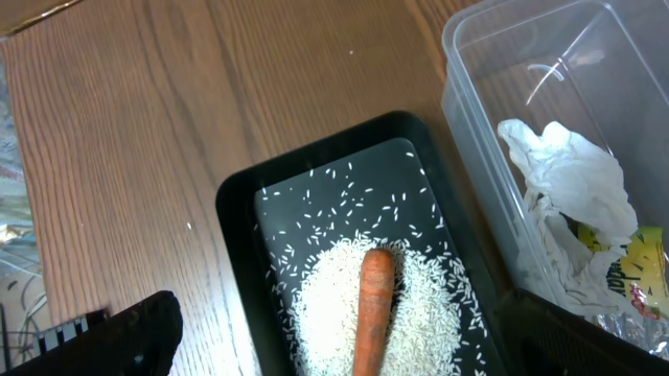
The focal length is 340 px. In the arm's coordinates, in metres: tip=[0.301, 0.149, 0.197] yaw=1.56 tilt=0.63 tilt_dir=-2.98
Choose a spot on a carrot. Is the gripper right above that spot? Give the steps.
Carrot: pixel (377, 273)
Spot straight below the gripper: (363, 268)
Gap right in the picture ≈ 0.011 m
Gap up in the picture ≈ -0.004 m
Picture right, in the arm's axes = (cos(yaw), sin(yaw)) = (cos(1.56), sin(1.56)) = (0.011, 1.000)
Picture up, in the arm's axes = (-sin(yaw), cos(yaw)) = (-1.000, 0.011)
Move = gap right * picture right + gap up * picture up = 0.011 * (0.011, 1.000) + (-0.004) * (-1.000, 0.011) = (0.004, 0.011) m
Goal = tip + move = (0.301, 0.149) + (0.004, 0.011) = (0.305, 0.160) m
Length of the move = sqrt(0.004^2 + 0.011^2) = 0.012 m
Lined up (within 0.02 m)? 0.012 < 0.02, so yes
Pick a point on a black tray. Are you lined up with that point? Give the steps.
Black tray: pixel (372, 145)
Spot straight below the gripper: (363, 268)
Gap right in the picture ≈ 0.008 m
Gap up in the picture ≈ 0.107 m
Picture right, in the arm's axes = (cos(yaw), sin(yaw)) = (cos(1.56), sin(1.56)) = (0.011, 1.000)
Picture up, in the arm's axes = (-sin(yaw), cos(yaw)) = (-1.000, 0.011)
Move = gap right * picture right + gap up * picture up = 0.008 * (0.011, 1.000) + 0.107 * (-1.000, 0.011) = (-0.107, 0.009) m
Goal = tip + move = (0.301, 0.149) + (-0.107, 0.009) = (0.194, 0.158) m
Length of the move = sqrt((-0.107)^2 + 0.009^2) = 0.107 m
Lined up (within 0.02 m)? 0.107 >= 0.02, so no
